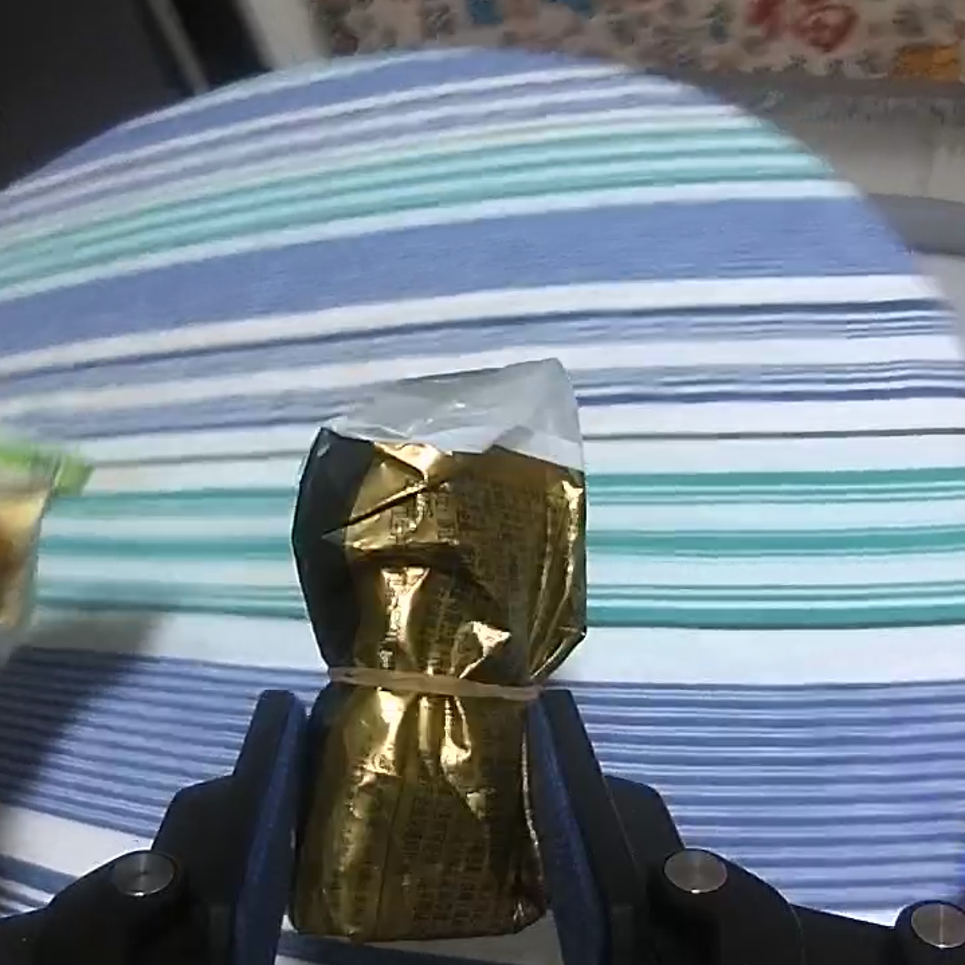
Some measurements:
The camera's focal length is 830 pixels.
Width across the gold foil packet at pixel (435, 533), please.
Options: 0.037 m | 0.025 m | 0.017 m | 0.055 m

0.037 m

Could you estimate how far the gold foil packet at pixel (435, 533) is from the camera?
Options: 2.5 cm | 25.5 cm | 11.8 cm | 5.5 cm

11.8 cm

